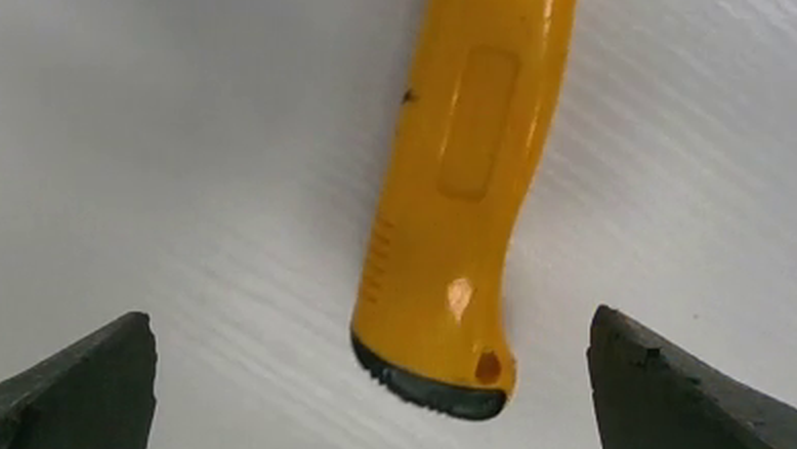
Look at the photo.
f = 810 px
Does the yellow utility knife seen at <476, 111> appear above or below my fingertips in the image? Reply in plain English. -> In the image, the yellow utility knife seen at <476, 111> is above the fingertips.
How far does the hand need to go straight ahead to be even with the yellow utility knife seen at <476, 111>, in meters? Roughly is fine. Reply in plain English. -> Around 0.04 m to go.
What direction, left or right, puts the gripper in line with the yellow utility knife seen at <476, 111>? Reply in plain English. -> Right, I think.
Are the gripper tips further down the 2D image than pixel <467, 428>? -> No.
